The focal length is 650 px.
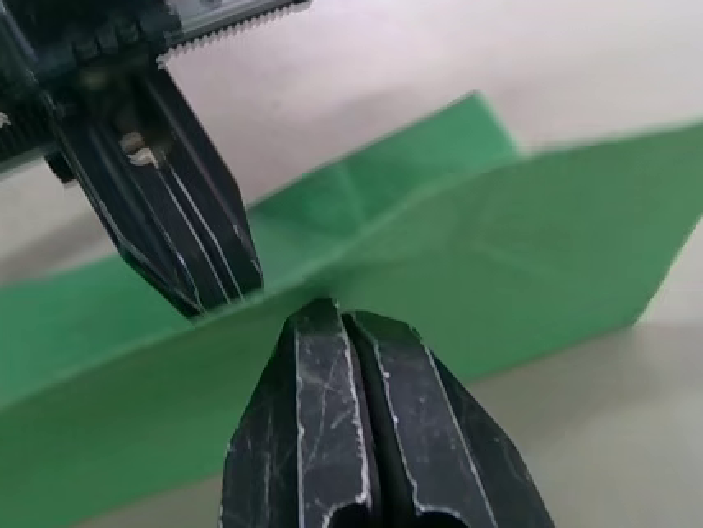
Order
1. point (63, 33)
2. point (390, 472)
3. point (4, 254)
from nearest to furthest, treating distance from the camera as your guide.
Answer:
point (390, 472) < point (63, 33) < point (4, 254)

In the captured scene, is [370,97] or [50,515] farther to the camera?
[370,97]

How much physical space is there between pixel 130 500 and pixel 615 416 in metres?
0.106

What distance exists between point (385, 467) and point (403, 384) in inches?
0.44

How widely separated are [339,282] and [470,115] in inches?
5.03

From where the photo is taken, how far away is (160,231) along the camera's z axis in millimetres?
132

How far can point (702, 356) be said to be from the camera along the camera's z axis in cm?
15.6

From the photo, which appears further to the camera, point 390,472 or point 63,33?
point 63,33

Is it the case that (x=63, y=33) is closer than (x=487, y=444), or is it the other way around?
(x=487, y=444)

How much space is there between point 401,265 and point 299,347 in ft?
0.108

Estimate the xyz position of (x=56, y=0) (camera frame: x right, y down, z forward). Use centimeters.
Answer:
(-6.0, -5.3, 12.5)

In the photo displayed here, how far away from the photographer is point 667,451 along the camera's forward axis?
0.465 ft

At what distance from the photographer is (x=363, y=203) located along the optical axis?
0.191 m

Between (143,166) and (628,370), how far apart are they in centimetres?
11.9

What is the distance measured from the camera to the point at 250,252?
0.138m

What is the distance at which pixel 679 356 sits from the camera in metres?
0.156

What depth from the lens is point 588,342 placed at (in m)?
0.158

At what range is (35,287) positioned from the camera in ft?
0.584

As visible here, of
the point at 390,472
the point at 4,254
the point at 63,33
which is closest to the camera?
the point at 390,472

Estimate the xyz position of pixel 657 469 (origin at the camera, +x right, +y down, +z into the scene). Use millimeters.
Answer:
(64, 43, 139)

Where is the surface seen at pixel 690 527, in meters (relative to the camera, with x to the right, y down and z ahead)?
(0.066, 0.052, 0.132)

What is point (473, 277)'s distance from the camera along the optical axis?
0.376ft
